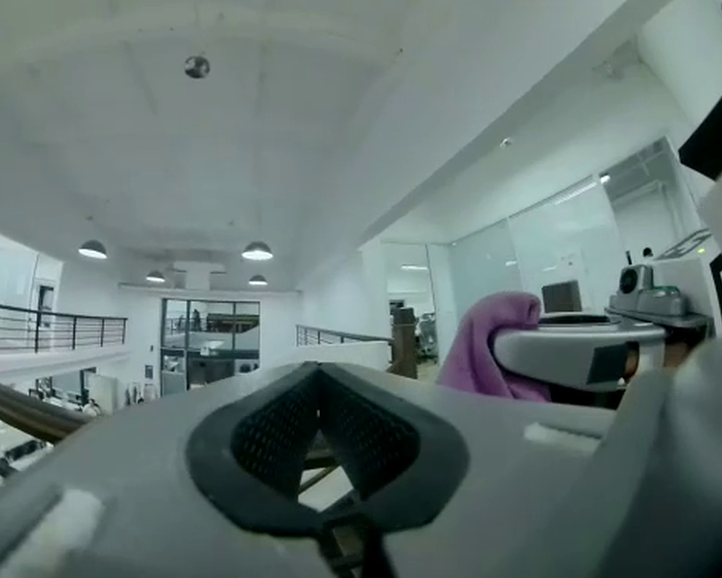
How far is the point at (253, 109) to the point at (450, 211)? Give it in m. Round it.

3.4 m.

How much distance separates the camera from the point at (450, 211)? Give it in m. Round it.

3.8 m.

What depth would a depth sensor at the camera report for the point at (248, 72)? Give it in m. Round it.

1.5 m.

